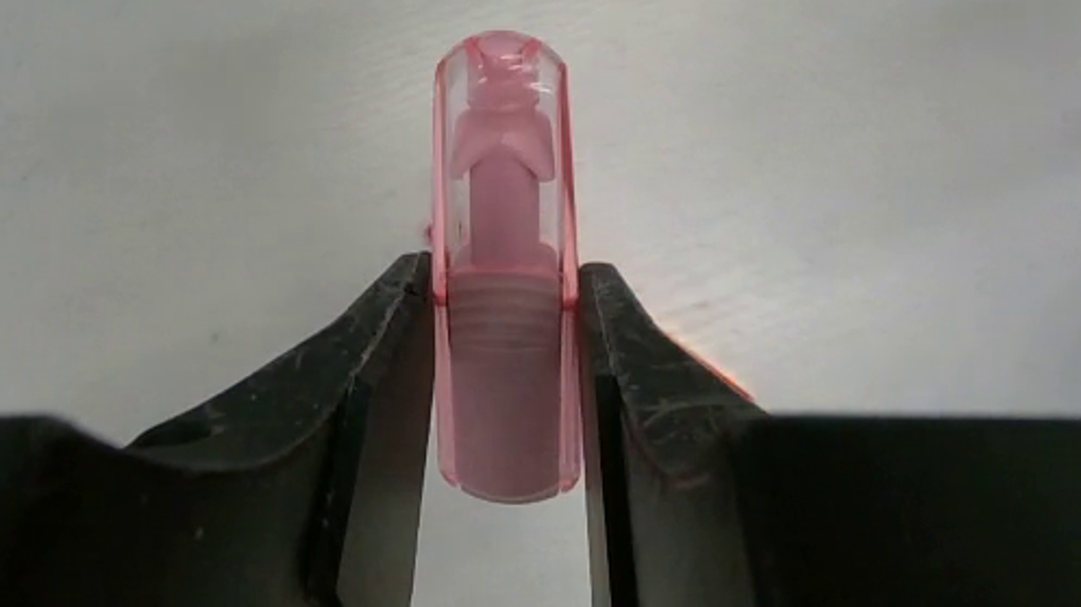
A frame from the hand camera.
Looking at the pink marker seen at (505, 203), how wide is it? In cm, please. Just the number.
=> 2.3
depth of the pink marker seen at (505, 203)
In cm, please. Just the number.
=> 13.4
